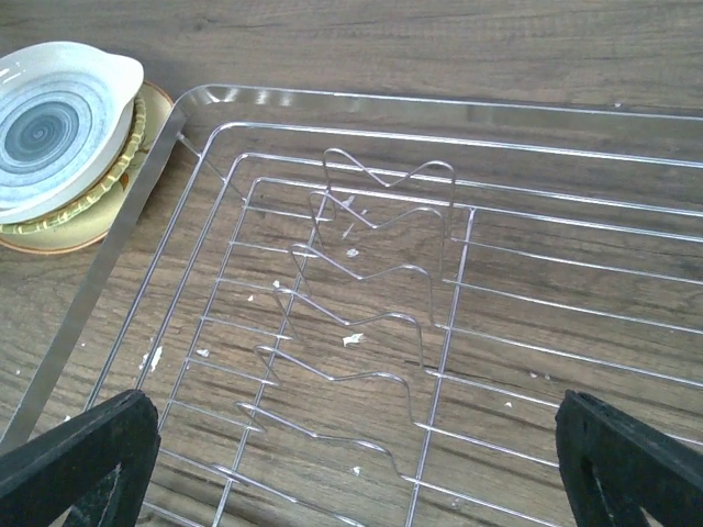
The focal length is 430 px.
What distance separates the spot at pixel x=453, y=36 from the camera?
39.6 cm.
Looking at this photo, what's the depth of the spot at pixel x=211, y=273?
34.8 cm.
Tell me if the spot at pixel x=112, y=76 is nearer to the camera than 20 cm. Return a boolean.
False
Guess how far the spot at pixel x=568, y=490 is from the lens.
8.9 cm.
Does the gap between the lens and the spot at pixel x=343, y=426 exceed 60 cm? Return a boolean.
False
